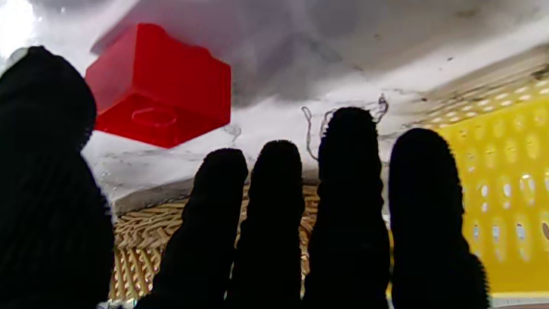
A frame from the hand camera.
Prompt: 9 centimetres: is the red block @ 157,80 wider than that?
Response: No.

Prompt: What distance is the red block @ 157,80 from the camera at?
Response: The z-distance from the camera to the red block @ 157,80 is 10.5 centimetres.

